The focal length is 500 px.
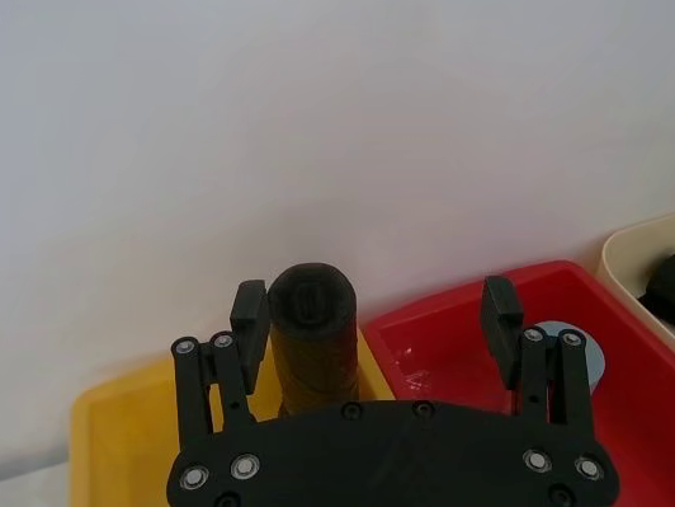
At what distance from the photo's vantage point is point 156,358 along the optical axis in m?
0.34

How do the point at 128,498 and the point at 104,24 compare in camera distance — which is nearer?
the point at 104,24

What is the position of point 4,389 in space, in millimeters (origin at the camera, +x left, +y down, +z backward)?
(204, 83, -313)

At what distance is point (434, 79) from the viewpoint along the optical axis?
26.4 cm

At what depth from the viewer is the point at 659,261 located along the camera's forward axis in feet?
1.44

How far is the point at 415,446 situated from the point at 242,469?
3.7 cm

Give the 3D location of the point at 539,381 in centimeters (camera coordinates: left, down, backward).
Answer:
(-5.6, 3.6, -13.6)

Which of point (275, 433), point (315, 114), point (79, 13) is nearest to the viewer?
point (275, 433)

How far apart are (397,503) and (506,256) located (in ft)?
1.00

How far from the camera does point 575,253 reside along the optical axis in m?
0.40

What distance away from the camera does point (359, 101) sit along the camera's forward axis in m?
0.26

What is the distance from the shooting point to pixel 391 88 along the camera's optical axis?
258 mm

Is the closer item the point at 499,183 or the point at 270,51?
the point at 270,51

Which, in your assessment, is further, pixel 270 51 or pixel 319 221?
pixel 319 221

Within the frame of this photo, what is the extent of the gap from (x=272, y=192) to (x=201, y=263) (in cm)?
6.2

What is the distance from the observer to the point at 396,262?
0.34 meters

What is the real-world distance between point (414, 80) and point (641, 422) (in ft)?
0.93

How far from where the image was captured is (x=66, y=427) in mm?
348

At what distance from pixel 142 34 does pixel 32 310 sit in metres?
0.17

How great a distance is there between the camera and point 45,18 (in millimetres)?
193

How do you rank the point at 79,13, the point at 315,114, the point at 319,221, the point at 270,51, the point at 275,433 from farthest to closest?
the point at 319,221, the point at 315,114, the point at 270,51, the point at 79,13, the point at 275,433

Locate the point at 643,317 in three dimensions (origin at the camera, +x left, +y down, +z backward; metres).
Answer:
(-0.212, 0.044, -0.334)

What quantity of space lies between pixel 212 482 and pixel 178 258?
20.1cm
